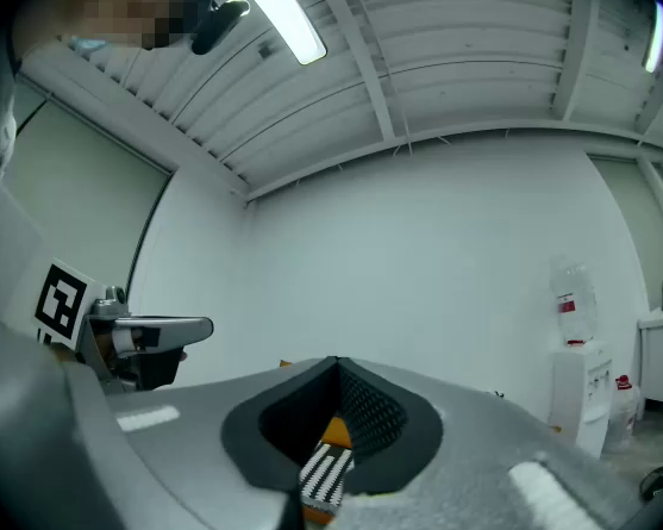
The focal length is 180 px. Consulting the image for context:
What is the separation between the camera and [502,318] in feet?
2.509

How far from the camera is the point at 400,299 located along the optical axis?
108.7 cm

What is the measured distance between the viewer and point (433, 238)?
1103 mm

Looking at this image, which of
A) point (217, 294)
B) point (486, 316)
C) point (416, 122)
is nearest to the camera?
point (486, 316)

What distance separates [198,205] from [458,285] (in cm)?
230.7

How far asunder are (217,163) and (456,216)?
7.590ft

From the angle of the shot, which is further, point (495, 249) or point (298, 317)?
point (298, 317)

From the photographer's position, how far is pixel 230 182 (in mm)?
1818

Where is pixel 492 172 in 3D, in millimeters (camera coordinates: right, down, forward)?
(1230, -736, 1017)

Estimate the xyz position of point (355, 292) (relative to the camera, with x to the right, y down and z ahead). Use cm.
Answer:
(16.7, 19.2, 124.0)

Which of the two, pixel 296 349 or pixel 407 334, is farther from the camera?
pixel 296 349

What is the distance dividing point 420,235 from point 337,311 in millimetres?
793

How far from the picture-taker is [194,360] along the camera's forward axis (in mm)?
1324

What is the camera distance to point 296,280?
4.920ft

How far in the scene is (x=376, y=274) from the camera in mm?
1211

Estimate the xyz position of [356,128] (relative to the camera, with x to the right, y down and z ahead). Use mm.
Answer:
(214, -1230, 1391)

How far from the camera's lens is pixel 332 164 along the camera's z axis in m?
1.619

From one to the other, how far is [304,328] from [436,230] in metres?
1.196

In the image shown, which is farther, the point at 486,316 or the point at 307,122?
the point at 307,122

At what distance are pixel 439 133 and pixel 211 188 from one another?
2.257 metres

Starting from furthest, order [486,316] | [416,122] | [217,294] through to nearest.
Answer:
[217,294]
[416,122]
[486,316]

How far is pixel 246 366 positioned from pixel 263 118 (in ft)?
7.384

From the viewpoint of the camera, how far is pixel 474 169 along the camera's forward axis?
1.090m
